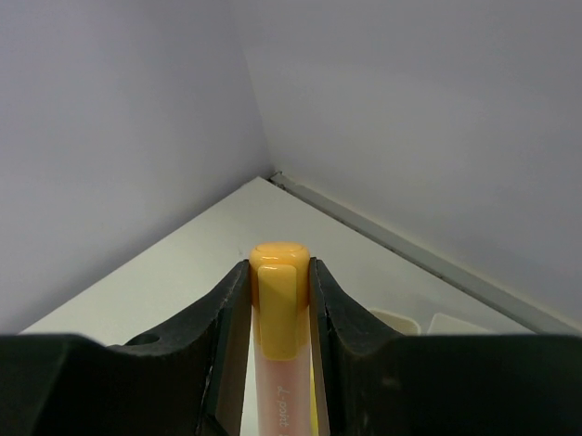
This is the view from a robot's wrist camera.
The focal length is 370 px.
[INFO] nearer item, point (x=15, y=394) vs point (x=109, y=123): point (x=15, y=394)
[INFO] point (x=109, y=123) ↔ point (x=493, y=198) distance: 479 mm
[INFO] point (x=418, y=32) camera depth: 342 mm
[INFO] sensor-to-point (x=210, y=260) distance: 530 mm
